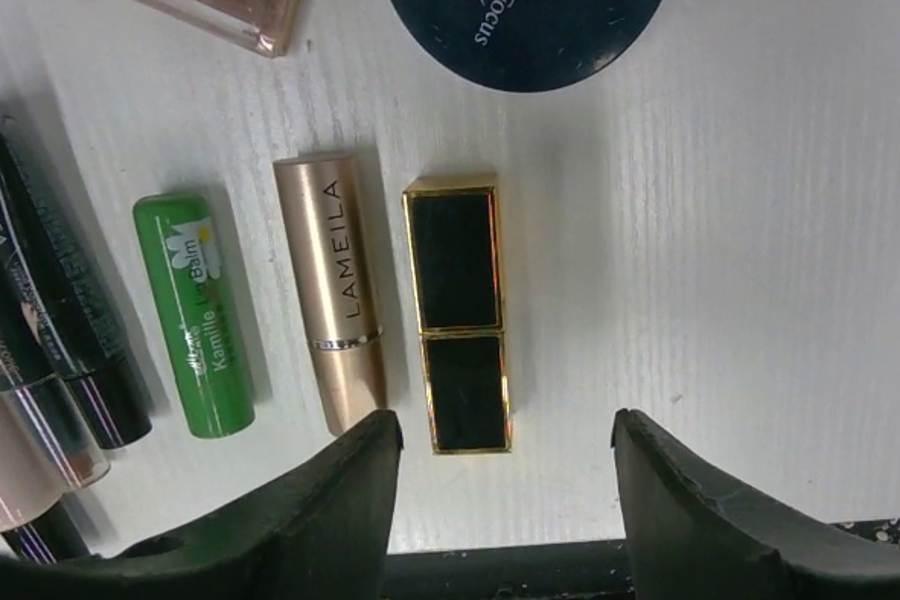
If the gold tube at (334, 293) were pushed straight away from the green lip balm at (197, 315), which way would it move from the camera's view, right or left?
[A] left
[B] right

[B] right

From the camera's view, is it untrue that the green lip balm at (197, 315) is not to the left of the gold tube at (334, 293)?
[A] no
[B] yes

[B] yes

